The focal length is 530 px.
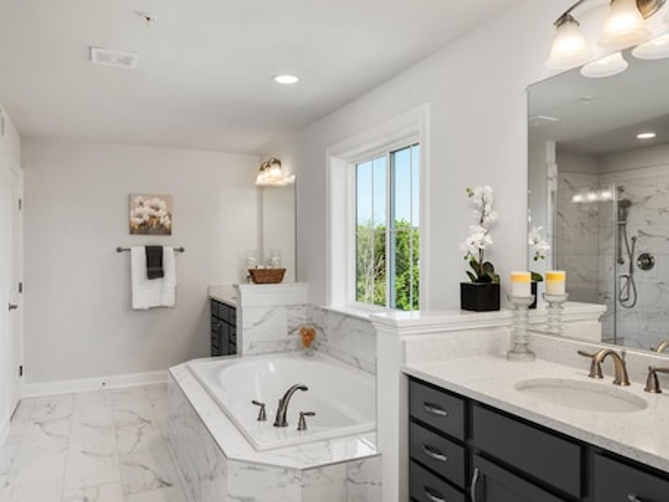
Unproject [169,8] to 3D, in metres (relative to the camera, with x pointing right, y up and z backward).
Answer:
(-0.72, 1.06, -2.35)

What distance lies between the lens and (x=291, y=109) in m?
3.96

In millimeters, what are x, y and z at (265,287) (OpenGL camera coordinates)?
(-559, -299, -4302)

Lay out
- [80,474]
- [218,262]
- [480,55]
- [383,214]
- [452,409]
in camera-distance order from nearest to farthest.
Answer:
1. [452,409]
2. [480,55]
3. [80,474]
4. [383,214]
5. [218,262]

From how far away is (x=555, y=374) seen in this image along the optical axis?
77.8 inches

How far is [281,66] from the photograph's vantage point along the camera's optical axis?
10.1 feet

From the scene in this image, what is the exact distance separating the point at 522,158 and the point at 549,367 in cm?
90

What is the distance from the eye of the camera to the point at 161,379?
5.30m

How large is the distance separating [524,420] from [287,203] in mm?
3643

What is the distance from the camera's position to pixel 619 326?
1.99 metres

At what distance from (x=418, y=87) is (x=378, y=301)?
1.52 meters

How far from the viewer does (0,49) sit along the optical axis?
282 cm

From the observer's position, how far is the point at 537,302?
2.33 m

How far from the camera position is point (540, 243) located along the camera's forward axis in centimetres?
229

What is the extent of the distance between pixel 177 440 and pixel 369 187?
84.5 inches

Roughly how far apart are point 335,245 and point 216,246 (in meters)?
1.88

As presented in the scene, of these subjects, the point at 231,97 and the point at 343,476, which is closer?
the point at 343,476

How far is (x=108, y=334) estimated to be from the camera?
16.8 feet

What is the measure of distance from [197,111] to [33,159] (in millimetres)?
1910

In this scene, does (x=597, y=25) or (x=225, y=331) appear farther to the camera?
(x=225, y=331)

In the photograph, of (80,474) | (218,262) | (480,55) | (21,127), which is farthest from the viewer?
(218,262)

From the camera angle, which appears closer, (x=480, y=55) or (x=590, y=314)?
(x=590, y=314)

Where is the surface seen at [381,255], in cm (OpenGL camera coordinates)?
(34, -3, -378)
